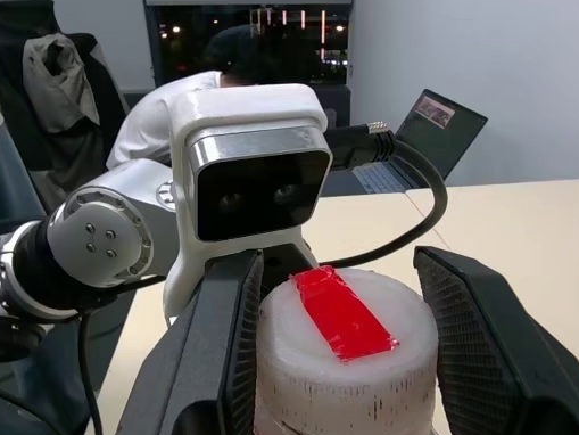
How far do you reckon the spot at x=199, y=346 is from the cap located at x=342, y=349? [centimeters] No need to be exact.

3 centimeters

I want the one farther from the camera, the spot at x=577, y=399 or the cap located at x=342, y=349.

The cap located at x=342, y=349

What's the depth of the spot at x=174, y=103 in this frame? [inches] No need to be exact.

5 inches

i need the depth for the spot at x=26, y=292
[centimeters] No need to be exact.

25 centimeters

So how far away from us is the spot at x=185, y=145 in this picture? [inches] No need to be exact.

5 inches

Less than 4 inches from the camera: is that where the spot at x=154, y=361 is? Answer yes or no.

Yes

